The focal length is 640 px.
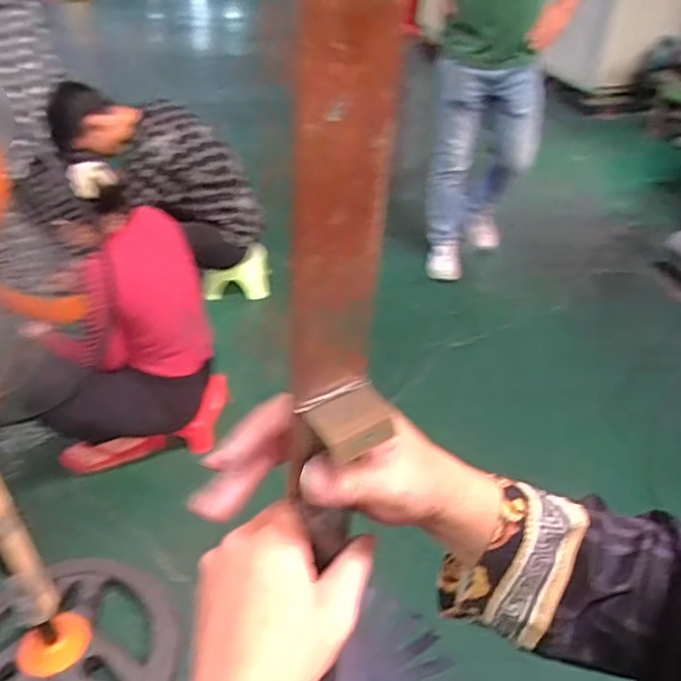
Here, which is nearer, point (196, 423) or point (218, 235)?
point (196, 423)

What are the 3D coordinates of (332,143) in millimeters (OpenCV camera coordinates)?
(-3, -66, 214)

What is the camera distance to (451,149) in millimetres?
2825

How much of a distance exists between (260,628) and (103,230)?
4.559 feet

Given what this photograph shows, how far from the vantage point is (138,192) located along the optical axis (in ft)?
7.24

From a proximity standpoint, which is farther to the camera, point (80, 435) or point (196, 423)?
point (196, 423)

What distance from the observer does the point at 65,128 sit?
2.02 meters

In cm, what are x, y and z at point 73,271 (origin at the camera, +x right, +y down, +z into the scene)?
(-69.4, -17.9, 166.5)

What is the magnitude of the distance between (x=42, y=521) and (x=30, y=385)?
0.38 metres

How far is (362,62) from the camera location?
0.20m

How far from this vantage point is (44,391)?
61.68 inches

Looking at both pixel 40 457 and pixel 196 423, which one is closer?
pixel 40 457

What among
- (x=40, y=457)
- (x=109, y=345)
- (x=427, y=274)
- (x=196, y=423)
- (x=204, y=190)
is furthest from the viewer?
(x=427, y=274)

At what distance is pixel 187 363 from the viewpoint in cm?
168.7

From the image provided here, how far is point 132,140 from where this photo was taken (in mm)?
2062

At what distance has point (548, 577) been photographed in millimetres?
364

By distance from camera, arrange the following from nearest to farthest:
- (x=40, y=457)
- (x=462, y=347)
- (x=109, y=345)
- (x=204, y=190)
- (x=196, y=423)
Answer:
(x=109, y=345), (x=40, y=457), (x=196, y=423), (x=204, y=190), (x=462, y=347)

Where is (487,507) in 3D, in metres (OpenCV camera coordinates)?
(0.080, 0.092, 0.351)

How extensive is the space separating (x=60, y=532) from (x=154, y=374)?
1.549 feet

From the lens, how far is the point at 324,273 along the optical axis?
0.25 metres

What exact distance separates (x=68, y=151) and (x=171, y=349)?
2.967 feet

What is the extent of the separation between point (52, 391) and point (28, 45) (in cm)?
109.0

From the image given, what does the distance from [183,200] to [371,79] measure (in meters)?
2.18
